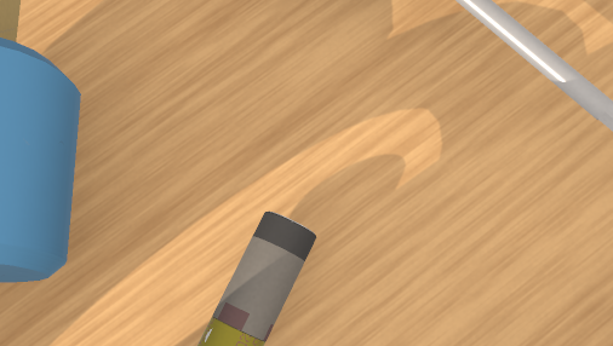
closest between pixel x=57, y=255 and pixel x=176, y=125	pixel x=57, y=255
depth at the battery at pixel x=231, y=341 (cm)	12.1
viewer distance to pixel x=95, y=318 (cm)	13.5
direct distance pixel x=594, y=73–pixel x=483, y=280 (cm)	4.7
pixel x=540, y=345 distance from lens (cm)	12.5
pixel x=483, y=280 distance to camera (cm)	12.9
